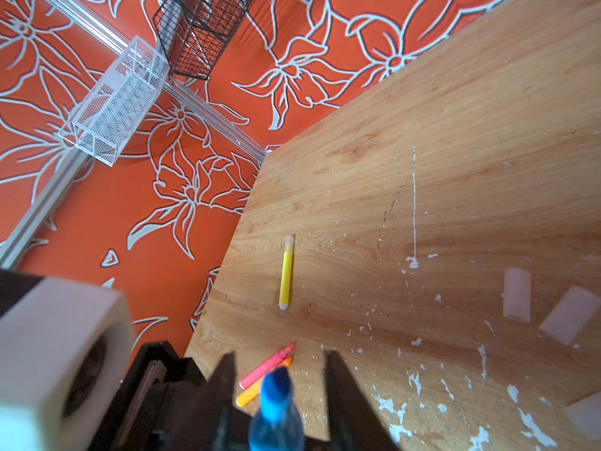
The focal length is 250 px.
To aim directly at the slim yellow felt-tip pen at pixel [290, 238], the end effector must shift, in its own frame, down.
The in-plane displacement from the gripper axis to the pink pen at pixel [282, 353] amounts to 1 centimetre to the right and 24 centimetres down.
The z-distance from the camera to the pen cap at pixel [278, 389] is 8 centimetres.
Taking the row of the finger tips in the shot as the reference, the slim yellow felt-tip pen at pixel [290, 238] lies above it.
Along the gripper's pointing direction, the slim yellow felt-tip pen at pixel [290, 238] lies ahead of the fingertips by 36 centimetres.
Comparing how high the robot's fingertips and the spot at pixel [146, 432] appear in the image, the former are higher.
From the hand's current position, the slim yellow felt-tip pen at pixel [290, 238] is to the right.
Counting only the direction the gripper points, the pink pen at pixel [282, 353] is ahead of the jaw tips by 18 centimetres.
